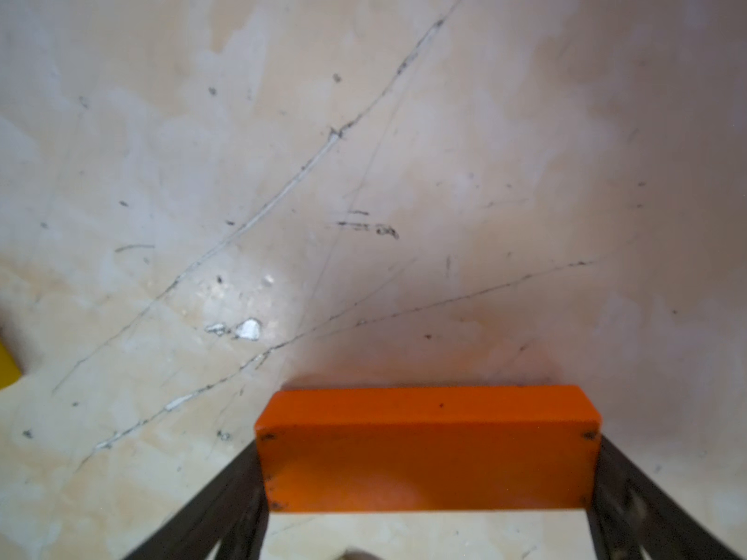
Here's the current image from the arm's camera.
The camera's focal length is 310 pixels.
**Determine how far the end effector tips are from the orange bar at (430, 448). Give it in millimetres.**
roughly 16 mm

